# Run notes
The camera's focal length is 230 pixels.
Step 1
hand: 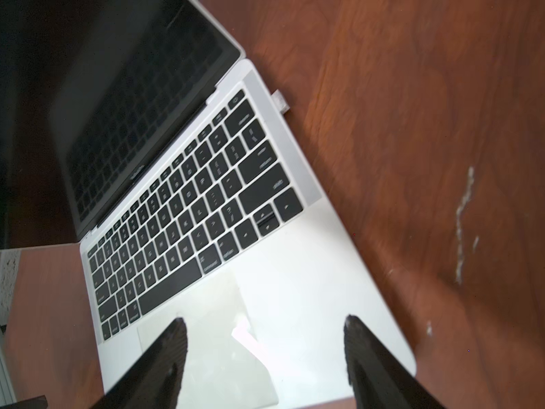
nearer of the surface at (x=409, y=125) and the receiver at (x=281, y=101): the surface at (x=409, y=125)
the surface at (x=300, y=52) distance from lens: 162 mm
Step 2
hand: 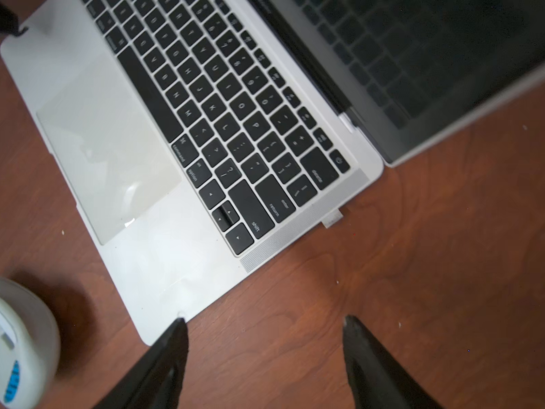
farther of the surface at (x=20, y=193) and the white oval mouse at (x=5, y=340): the surface at (x=20, y=193)
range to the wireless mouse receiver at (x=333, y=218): 166 mm
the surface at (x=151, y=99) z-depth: 191 mm
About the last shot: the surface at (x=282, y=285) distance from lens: 174 mm
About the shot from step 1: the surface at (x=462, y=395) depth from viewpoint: 111 mm
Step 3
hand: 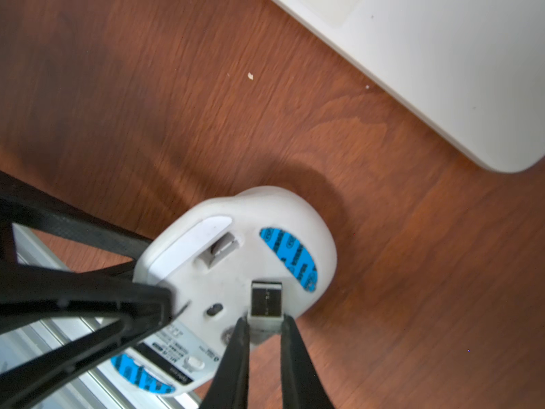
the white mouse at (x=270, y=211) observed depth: 89 mm
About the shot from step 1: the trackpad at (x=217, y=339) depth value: 178 mm
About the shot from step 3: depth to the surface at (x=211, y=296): 95 mm
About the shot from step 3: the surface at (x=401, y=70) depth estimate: 92 mm
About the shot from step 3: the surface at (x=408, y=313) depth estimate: 110 mm
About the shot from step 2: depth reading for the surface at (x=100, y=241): 190 mm
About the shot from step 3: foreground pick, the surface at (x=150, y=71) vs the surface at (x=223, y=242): the surface at (x=223, y=242)
